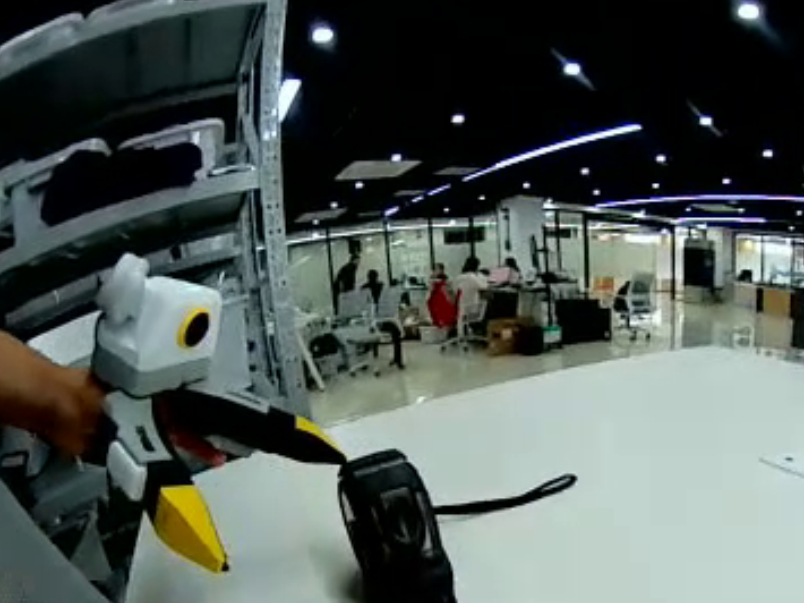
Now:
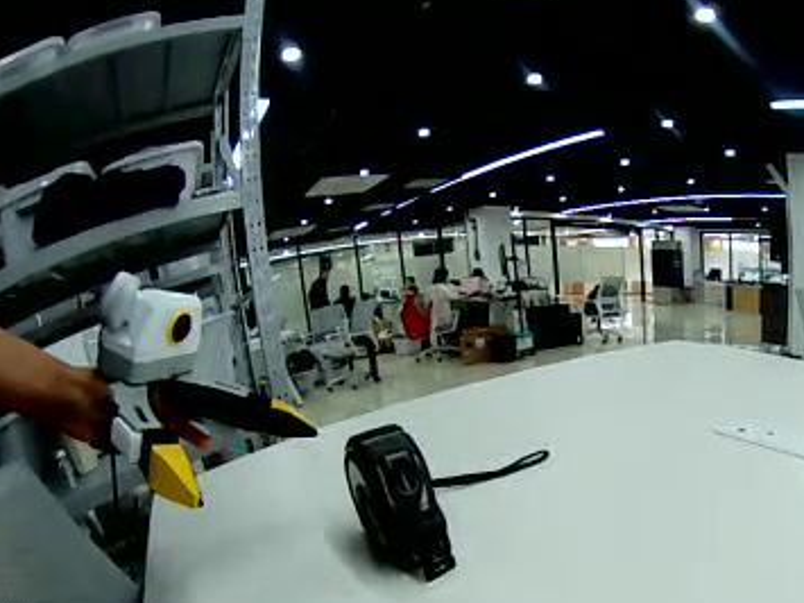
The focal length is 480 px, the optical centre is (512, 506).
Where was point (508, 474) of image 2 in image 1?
[528, 502]
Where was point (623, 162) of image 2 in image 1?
[659, 158]
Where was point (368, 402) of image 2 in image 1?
[391, 390]
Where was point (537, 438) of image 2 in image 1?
[562, 459]
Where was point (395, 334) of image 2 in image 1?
[421, 321]
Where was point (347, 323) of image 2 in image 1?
[373, 308]
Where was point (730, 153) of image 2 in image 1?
[768, 154]
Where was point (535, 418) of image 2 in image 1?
[561, 434]
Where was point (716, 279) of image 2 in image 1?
[747, 281]
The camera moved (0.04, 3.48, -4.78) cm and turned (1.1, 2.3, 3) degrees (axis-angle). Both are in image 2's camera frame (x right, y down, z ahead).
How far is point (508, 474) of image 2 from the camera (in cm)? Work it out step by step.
Same point in image 1: (528, 502)
Lens distortion: small
With the camera's turn undone = (528, 502) rotated by (-1.1, -2.3, -3) degrees = (509, 511)
Disparity in y = 511 - 474 = 37 px
Pixels from centre = 511 - 506 = 5 px
Depth = (focal length * move down - pixels from centre * move ahead) / disparity = (480 * 3.48 - 5 * (-4.78)) / 37 = (1670.4 - (-23.9)) / 37 = 1694.3 / 37 = 45.8 cm
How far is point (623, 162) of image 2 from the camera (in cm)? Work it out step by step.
Same point in image 1: (659, 158)
Lens distortion: too large to triangulate
Depth by eye: about 486.2 cm
